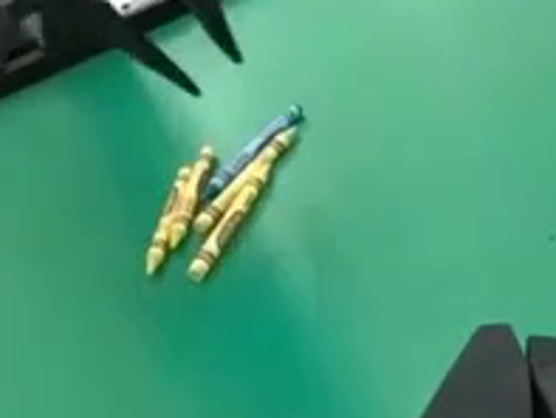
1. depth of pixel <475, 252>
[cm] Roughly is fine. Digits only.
42
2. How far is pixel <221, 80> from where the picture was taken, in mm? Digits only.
677
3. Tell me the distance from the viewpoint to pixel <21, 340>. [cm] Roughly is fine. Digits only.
50
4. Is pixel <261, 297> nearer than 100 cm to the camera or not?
yes
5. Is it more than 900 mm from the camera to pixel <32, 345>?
no
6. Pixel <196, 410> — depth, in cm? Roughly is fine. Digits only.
41
